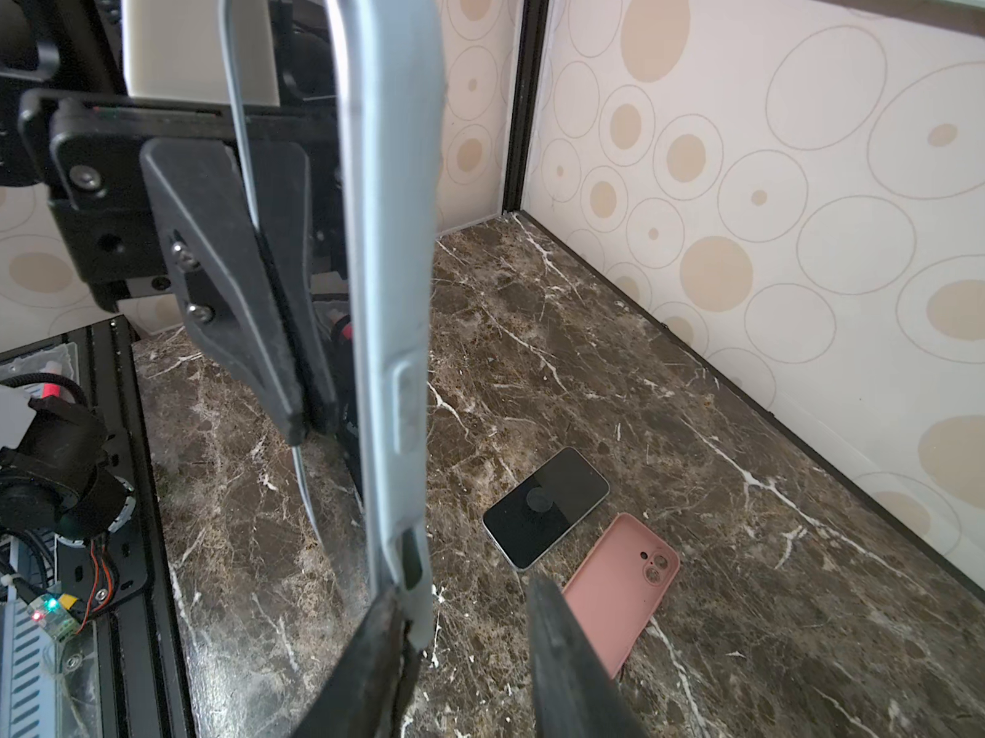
In the image, the sideways direction away from the pink case @ (620, 595) for the gripper is left.
In image coordinates, the bare phone @ (543, 508) lies on the following side of the gripper: right.
